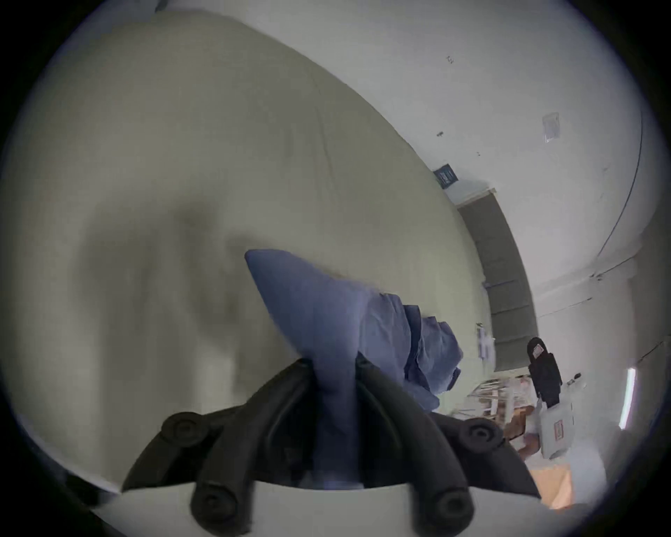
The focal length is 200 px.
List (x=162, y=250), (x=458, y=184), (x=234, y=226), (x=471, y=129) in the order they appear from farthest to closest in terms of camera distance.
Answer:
(x=458, y=184)
(x=471, y=129)
(x=234, y=226)
(x=162, y=250)

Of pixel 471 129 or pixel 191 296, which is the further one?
pixel 471 129

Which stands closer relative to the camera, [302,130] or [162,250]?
[162,250]

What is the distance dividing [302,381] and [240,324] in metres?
0.095

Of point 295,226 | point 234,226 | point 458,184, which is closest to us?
point 234,226

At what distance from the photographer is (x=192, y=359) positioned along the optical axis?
0.113 metres

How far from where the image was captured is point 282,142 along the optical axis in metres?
0.256

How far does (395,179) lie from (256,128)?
385 millimetres

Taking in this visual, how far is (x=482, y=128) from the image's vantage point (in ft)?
2.345

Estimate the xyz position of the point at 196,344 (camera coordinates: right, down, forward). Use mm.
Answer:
(-106, 57, 119)

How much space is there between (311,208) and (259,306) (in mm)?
142

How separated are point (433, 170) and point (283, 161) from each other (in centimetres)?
114.7

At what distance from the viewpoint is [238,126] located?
212 mm

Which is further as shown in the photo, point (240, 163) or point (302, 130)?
point (302, 130)

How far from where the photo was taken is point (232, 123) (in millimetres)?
208

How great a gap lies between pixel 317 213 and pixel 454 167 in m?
1.215

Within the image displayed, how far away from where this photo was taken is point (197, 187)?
0.155 meters

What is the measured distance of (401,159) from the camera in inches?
25.18

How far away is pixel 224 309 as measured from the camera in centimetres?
14.2

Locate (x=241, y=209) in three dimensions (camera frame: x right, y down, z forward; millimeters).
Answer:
(-95, -60, 180)

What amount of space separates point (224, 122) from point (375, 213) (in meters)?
0.291

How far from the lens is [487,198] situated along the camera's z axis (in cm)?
104.2

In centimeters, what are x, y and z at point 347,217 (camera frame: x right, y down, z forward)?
(1.7, -7.6, 28.7)
